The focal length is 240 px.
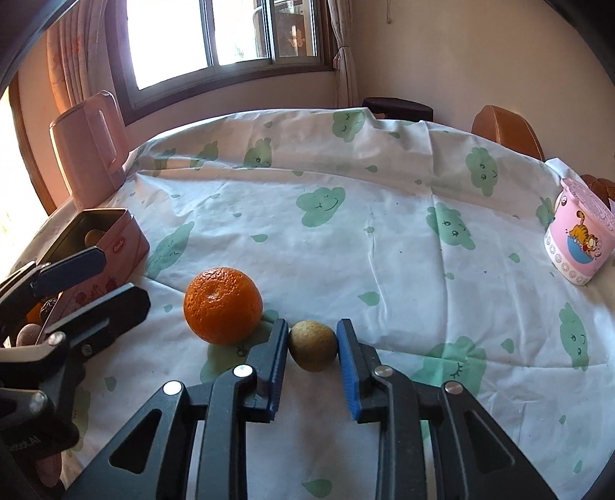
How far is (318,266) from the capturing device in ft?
0.554

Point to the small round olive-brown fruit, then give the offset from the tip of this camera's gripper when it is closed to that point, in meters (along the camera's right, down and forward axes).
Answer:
[312, 345], offset (0.000, 0.001, -0.023)

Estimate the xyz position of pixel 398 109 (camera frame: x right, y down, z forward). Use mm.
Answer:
(676, -1189, 1420)

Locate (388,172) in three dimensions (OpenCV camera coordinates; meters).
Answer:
(0.087, -0.104, 0.240)

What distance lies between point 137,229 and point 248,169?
0.515 ft

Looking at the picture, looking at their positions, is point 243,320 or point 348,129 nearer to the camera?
point 243,320

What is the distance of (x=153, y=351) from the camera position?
0.127 m

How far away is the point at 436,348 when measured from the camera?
4.65 inches

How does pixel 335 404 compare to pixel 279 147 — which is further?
pixel 279 147

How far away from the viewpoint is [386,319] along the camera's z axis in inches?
5.33

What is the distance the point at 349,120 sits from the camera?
0.258 m

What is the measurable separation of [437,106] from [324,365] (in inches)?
93.88

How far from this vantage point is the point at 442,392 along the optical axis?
62mm

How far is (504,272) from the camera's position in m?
0.148

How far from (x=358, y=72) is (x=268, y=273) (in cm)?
249.9

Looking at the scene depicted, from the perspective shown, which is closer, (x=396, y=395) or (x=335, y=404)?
(x=396, y=395)

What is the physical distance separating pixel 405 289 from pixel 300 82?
6.361 ft

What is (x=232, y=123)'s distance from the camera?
0.299 metres
